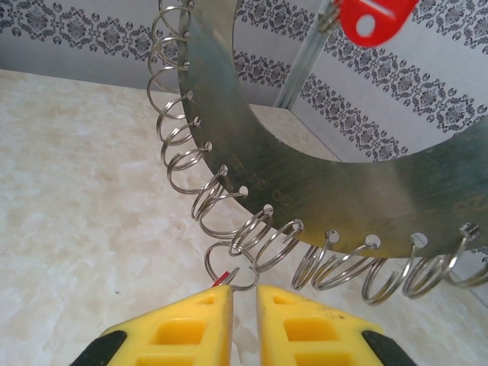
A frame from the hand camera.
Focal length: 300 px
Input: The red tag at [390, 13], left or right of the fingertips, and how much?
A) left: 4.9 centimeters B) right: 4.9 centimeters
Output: B
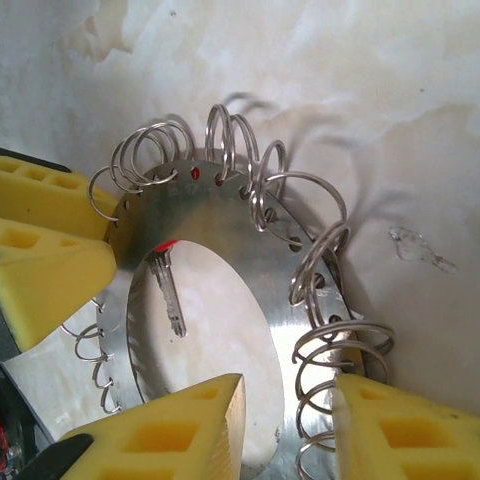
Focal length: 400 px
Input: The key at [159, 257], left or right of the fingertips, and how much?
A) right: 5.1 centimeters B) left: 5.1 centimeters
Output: B
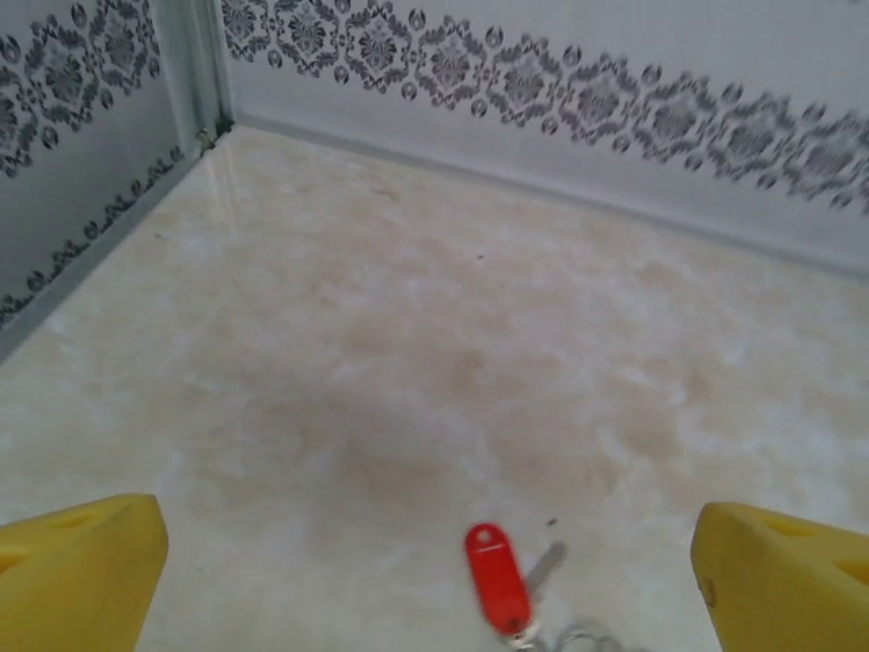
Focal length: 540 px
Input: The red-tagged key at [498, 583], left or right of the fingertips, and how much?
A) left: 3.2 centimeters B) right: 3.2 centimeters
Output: B
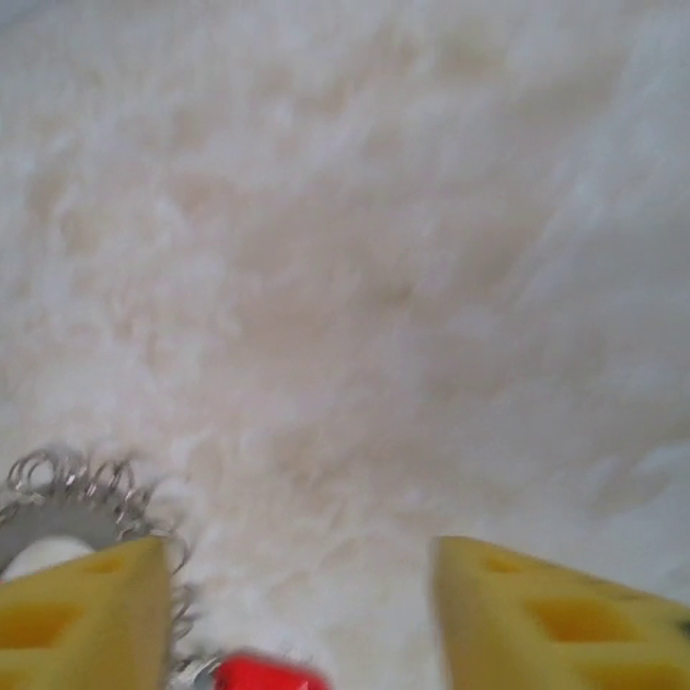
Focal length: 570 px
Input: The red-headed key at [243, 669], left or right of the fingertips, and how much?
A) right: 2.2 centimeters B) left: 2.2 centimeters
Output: B
